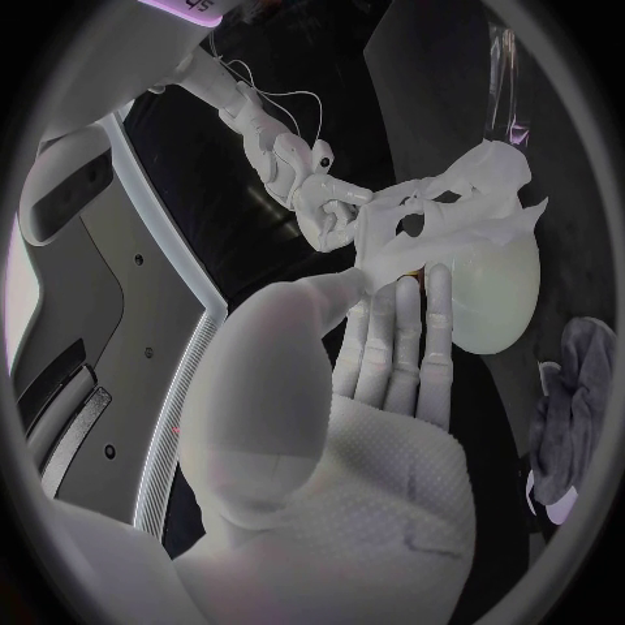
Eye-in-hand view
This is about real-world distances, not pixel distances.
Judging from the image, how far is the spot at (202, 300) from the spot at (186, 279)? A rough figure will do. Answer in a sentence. The vector from the spot at (202, 300) to the spot at (186, 279) has a length of 0.2 m.
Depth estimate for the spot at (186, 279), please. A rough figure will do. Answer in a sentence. The spot at (186, 279) is at a depth of 1.2 m.
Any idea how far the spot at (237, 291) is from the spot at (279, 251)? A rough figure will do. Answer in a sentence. Measured in 3D, the distance from the spot at (237, 291) to the spot at (279, 251) is 0.6 m.
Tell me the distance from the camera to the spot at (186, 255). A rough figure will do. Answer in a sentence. Judging by eye, the spot at (186, 255) is 1.2 m from the camera.
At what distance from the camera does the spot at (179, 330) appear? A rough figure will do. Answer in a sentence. The depth of the spot at (179, 330) is 1.1 m.
